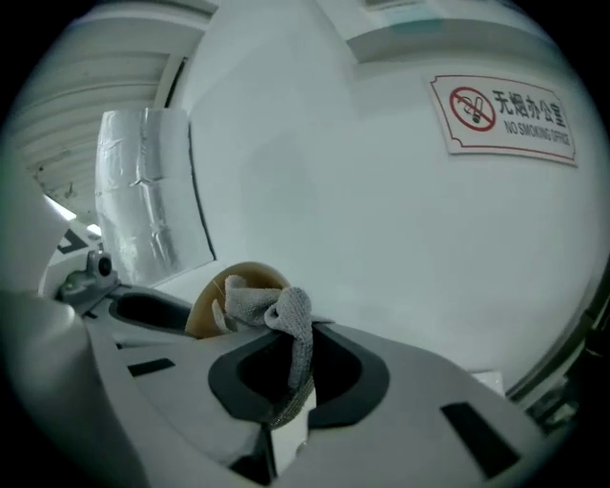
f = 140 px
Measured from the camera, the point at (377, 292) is 21.2 centimeters away.
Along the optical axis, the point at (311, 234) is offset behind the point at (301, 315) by 17.2 centimeters.
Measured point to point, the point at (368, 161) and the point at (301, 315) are 20.2 centimeters apart.
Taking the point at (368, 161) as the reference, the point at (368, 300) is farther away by 5.4 centimeters.
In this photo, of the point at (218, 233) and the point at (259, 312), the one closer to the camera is the point at (259, 312).
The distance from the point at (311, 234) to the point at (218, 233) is 37.1 centimeters.
